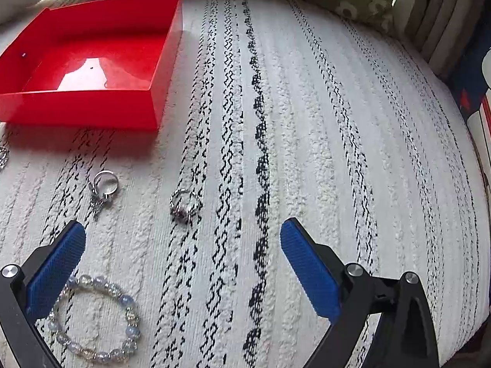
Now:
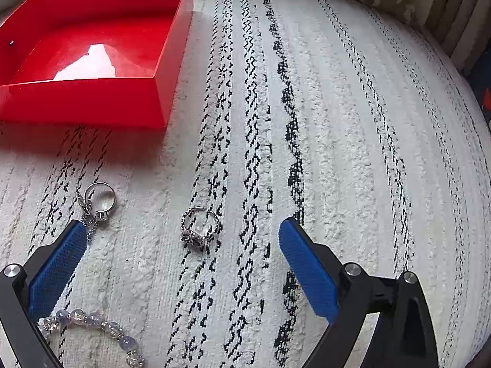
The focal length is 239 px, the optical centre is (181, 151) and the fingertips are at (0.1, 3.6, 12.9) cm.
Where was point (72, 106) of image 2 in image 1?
[82, 111]
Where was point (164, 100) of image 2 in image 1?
[157, 107]
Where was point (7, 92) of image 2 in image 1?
[21, 99]
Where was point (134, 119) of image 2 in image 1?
[133, 122]
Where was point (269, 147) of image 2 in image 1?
[240, 144]
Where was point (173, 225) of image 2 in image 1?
[163, 204]
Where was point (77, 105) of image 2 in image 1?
[87, 110]
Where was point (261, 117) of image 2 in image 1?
[235, 121]
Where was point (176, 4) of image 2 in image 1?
[167, 25]
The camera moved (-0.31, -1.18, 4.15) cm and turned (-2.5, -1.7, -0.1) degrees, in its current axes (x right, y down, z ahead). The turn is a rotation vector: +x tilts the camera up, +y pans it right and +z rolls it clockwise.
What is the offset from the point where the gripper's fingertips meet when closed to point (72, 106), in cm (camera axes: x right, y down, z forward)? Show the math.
In image 1: (82, 111)
Lens distortion: too large to triangulate
Depth: about 15.0 cm
Right of the camera: about -7.5 cm
Down from the camera: about -3.1 cm
Offset = (right, down, depth) - fingertips = (-7.5, -3.1, 15.0) - (0.1, 3.6, 12.9) = (-7.6, -6.7, 2.1) cm
Between the fingers? no
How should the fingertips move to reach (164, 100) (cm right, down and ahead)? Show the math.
In image 1: (157, 107)
Lens distortion: small
Corrected for the turn = (157, 107) rotated by (2.5, 1.7, 0.1) degrees = (164, 96)
Disparity in y = 96 - 100 = -4 px, too small to triangulate
Depth: about 14.9 cm
Right of the camera = (x - centre x) * depth / focal length = (164 - 181) * 14.9 / 239 = -1.1 cm
Down from the camera = (y - centre y) * depth / focal length = (100 - 151) * 14.9 / 239 = -3.2 cm
Offset = (right, down, depth) - fingertips = (-1.1, -3.2, 14.9) - (0.1, 3.6, 12.9) = (-1.2, -6.8, 2.0) cm
Between the fingers? no
